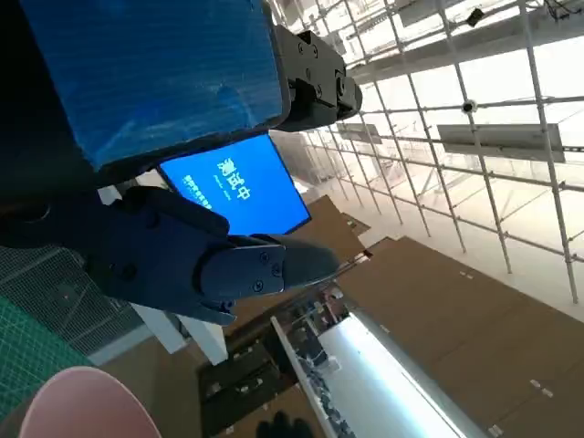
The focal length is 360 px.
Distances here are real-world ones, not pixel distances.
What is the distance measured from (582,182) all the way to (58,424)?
353.0 cm

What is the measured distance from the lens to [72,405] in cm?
29.9

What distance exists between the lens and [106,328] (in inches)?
49.25

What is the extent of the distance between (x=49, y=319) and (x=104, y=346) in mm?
200

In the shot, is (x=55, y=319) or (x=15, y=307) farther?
(x=55, y=319)

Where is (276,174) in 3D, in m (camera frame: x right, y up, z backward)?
(-0.049, 0.154, -1.190)

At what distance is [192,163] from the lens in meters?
1.066

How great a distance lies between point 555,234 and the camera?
120.47 inches

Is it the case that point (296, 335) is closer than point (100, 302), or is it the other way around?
point (100, 302)

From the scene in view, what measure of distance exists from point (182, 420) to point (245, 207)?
5.750 feet

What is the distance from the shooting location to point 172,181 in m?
1.053

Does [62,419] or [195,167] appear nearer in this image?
[62,419]

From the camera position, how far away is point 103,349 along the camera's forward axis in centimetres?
124.6

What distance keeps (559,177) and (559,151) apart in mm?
252

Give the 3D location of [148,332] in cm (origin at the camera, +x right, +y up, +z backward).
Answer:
(-51.0, -39.8, -127.3)

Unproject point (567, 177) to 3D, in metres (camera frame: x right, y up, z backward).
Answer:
(2.224, 0.353, -2.851)

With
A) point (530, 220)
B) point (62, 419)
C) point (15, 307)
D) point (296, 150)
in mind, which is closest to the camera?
point (62, 419)

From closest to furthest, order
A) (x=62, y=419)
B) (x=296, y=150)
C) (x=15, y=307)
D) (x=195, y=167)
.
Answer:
(x=62, y=419)
(x=15, y=307)
(x=195, y=167)
(x=296, y=150)

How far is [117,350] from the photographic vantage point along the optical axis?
1.256 meters

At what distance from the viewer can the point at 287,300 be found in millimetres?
3654

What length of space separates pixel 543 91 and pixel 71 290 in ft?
10.537

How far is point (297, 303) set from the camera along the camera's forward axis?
3667 mm

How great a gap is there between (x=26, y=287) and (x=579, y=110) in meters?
3.348
